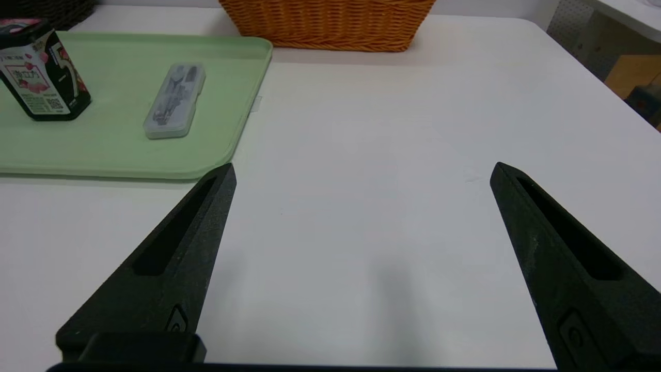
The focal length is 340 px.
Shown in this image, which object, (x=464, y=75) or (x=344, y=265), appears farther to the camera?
(x=464, y=75)

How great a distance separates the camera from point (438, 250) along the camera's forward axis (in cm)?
21.9

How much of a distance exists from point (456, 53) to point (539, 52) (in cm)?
11.9

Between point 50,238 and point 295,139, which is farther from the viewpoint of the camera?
point 295,139

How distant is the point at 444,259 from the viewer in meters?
0.21

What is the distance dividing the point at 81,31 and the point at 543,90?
583mm

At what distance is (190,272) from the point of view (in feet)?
0.27

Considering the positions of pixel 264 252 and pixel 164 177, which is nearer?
pixel 264 252

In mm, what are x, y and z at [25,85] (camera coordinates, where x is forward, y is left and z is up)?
(284, 264, 88)

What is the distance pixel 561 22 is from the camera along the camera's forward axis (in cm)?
83.5

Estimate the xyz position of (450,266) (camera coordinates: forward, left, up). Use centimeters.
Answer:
(21.0, -7.3, -4.9)

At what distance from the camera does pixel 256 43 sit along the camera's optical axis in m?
0.43

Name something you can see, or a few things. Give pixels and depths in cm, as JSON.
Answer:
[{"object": "tray", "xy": [217, 150], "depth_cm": 28.6}, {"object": "orange basket", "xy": [330, 23], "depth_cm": 41.3}]

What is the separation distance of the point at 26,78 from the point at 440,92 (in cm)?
38.7

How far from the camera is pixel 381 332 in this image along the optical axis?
7.11 inches

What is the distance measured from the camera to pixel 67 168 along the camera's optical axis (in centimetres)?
25.9

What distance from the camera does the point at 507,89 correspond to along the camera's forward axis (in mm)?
376

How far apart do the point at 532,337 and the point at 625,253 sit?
10.2 centimetres
